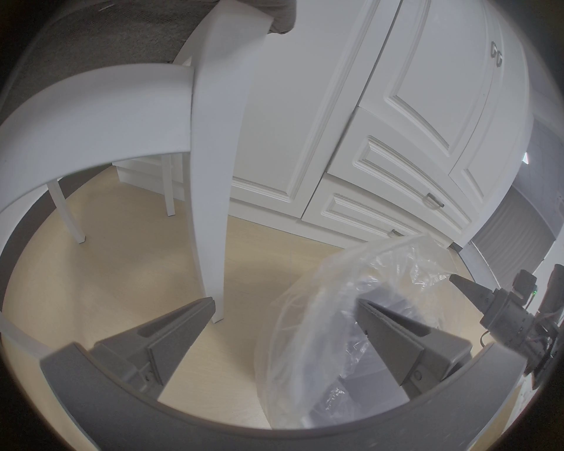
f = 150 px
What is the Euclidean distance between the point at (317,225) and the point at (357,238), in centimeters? Looks like 17.3 centimeters.
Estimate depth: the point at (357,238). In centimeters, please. Close to 54.9 centimeters.
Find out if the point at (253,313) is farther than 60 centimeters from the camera No
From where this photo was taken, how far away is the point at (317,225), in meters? It's 0.526 meters away.
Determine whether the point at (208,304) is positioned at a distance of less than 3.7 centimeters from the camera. No
